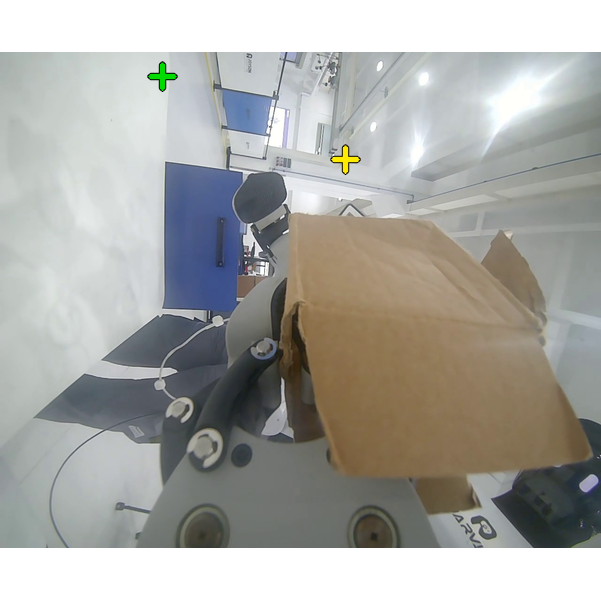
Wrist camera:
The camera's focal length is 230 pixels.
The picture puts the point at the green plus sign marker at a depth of forty-three centimetres.
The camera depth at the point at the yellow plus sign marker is five hundred ninety-seven centimetres.
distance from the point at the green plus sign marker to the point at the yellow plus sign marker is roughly six hundred sixty-eight centimetres
